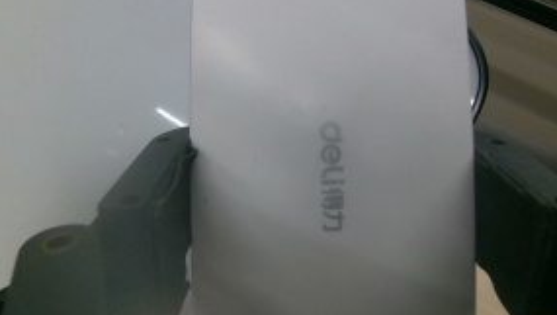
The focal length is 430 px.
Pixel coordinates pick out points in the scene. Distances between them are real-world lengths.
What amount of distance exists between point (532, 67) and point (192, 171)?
57.29 inches

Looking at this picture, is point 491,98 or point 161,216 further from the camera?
point 491,98

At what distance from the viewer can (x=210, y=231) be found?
0.296 feet

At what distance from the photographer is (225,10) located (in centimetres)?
8.9

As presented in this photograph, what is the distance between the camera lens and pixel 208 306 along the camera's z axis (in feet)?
0.300

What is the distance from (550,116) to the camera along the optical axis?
132.0 centimetres

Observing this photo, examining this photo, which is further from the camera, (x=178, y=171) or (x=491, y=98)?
(x=491, y=98)

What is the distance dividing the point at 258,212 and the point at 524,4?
3.207 feet

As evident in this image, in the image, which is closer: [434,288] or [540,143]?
[434,288]

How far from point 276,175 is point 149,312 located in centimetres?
3.4

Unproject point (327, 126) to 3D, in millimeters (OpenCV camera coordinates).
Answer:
(10, -6, 86)

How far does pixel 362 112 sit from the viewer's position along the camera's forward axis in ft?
0.282

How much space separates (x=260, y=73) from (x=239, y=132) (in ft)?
0.042

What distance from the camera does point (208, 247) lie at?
3.56 inches

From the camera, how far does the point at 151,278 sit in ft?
0.243

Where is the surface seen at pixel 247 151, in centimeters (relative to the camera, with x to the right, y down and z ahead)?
(-0.6, -0.1, 8.7)

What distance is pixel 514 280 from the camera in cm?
7.6

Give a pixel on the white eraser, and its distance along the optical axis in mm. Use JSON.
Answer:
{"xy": [333, 139], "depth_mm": 86}
